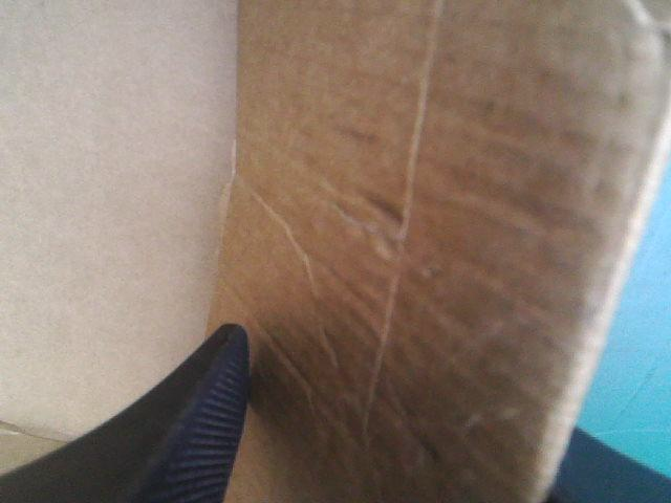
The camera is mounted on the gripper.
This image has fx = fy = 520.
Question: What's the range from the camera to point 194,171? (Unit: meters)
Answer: 0.170 m

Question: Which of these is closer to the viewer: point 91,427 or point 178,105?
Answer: point 178,105

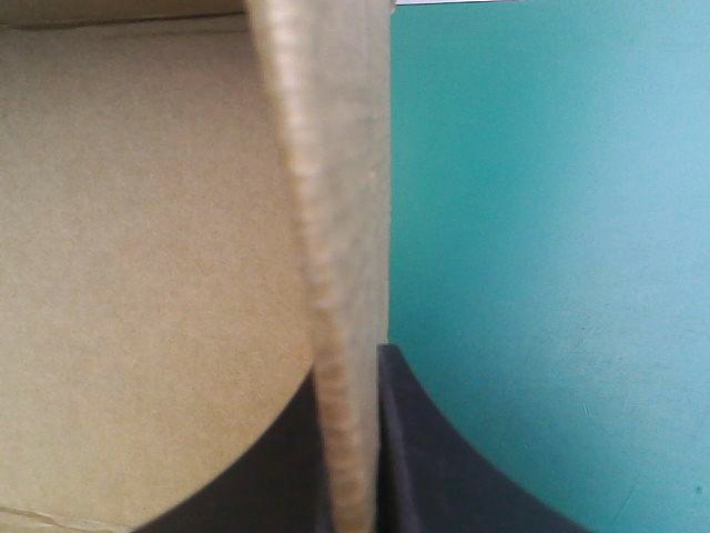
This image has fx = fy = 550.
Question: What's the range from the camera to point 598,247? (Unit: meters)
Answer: 0.414 m

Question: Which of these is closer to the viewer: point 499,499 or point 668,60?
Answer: point 499,499

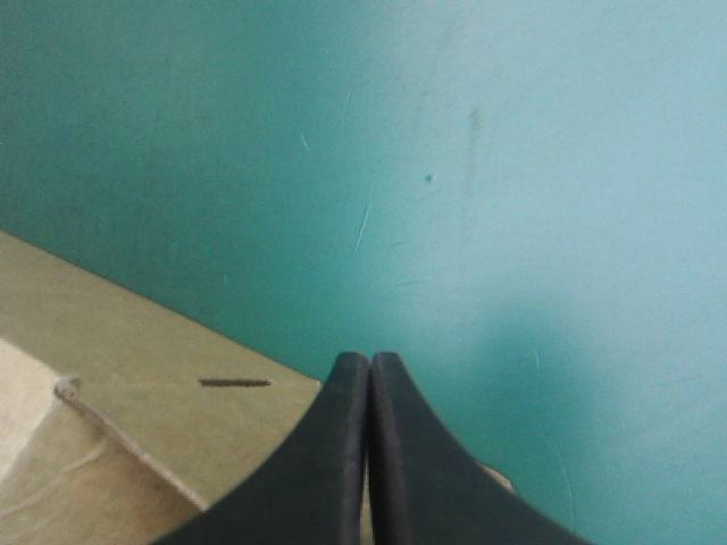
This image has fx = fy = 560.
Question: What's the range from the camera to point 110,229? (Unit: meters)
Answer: 0.342 m

